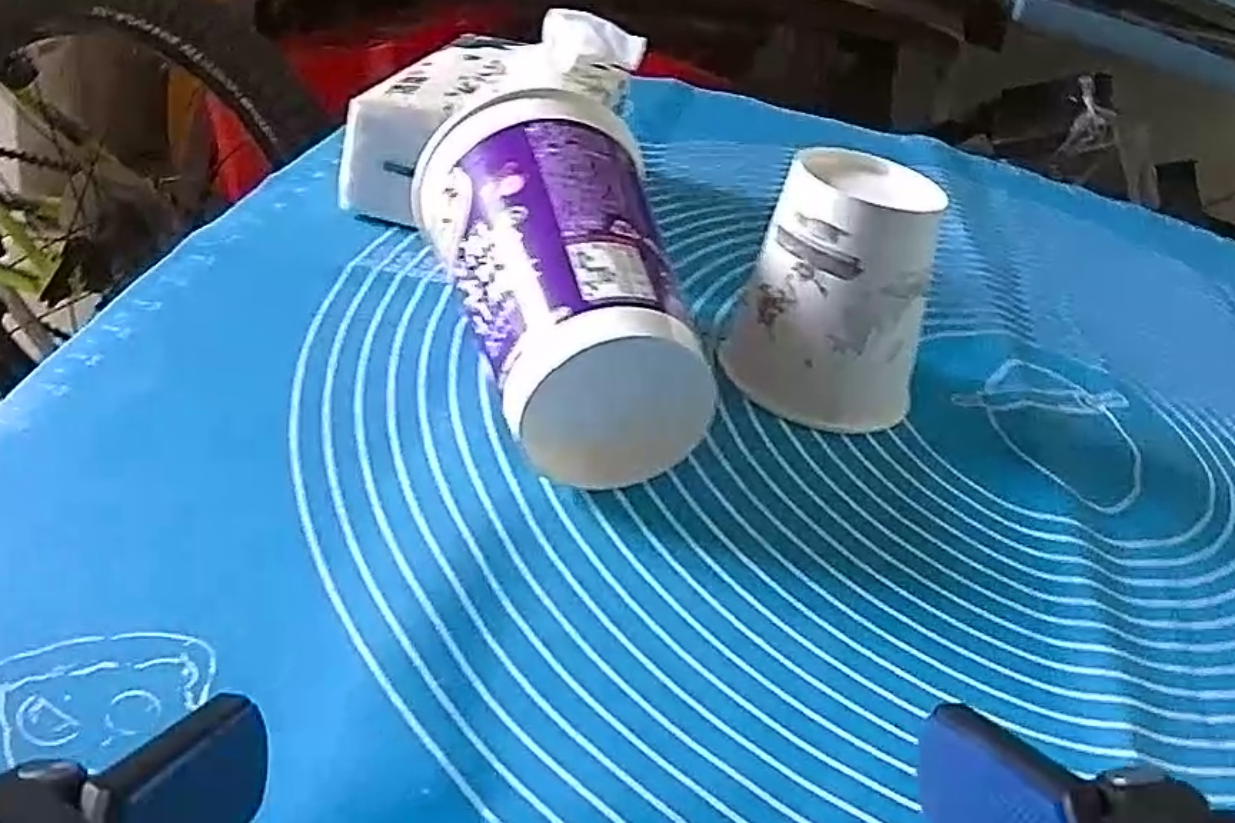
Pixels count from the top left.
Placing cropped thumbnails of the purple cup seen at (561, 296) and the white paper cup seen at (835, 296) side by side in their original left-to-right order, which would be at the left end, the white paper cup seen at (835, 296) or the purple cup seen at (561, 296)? the purple cup
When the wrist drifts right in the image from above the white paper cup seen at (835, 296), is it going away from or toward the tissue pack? away from
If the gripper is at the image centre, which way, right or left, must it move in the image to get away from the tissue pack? right
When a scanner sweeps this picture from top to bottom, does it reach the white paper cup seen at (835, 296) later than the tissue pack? yes
